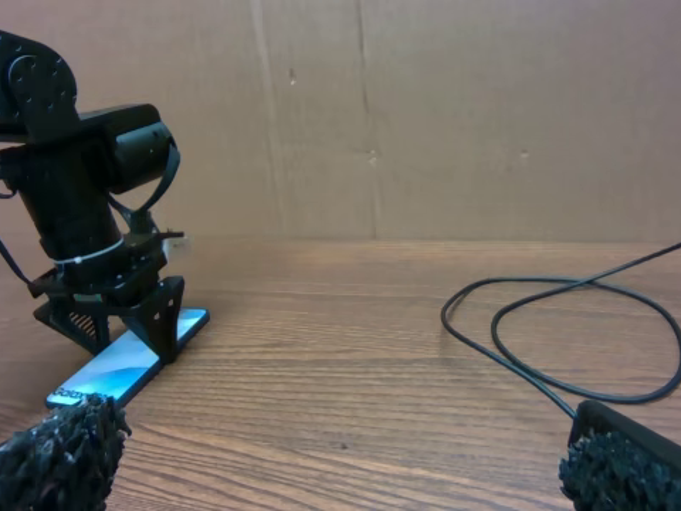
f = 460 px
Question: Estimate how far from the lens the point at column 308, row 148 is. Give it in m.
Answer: 0.638

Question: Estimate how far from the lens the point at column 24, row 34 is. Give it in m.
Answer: 0.703

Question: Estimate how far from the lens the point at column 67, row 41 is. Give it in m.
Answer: 0.685

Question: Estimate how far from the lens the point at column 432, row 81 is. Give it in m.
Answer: 0.554

